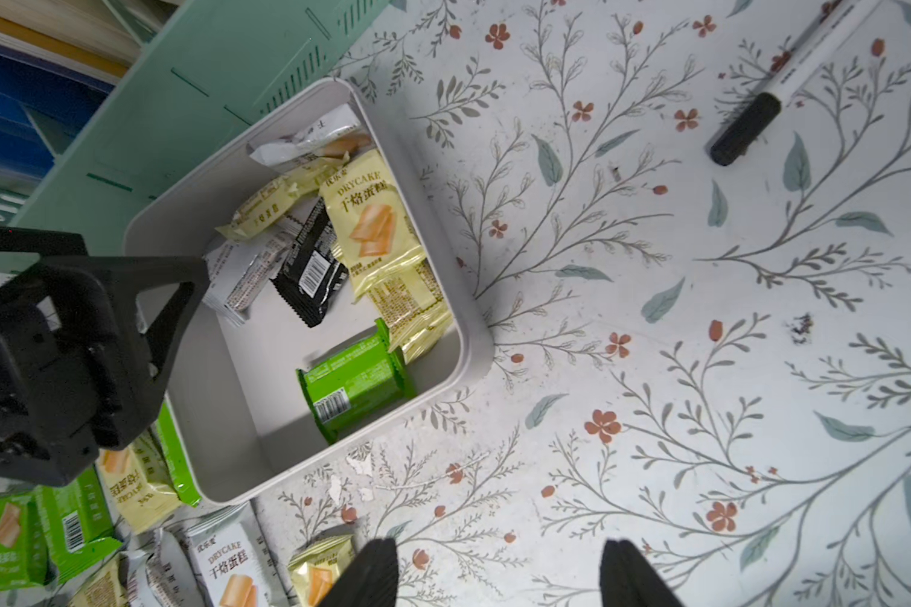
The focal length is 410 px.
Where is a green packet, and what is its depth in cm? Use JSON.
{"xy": [355, 382], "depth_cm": 26.5}
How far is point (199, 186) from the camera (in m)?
0.264
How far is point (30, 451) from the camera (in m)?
0.147
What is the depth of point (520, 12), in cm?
27.6
